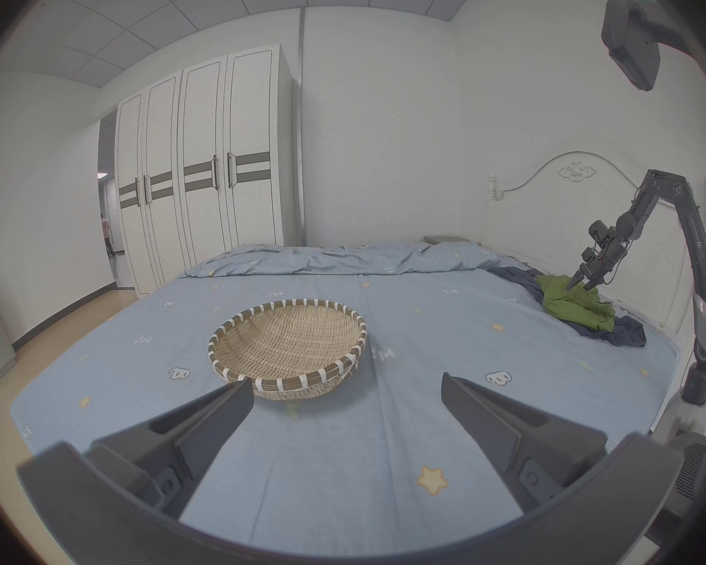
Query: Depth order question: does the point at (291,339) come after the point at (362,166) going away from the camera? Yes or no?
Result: No.
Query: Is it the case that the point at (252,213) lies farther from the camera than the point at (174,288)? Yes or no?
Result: Yes.
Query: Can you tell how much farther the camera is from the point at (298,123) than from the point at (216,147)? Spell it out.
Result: Forty centimetres.
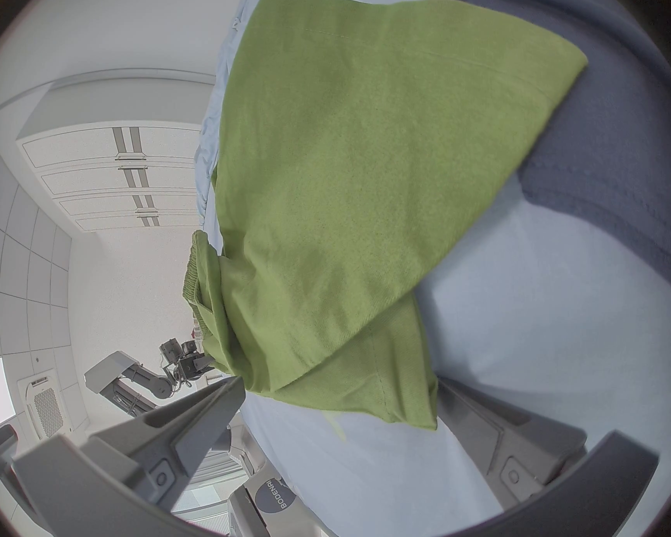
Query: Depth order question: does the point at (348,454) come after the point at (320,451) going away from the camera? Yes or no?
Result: No.
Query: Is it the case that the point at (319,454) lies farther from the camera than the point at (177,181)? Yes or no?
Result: No.
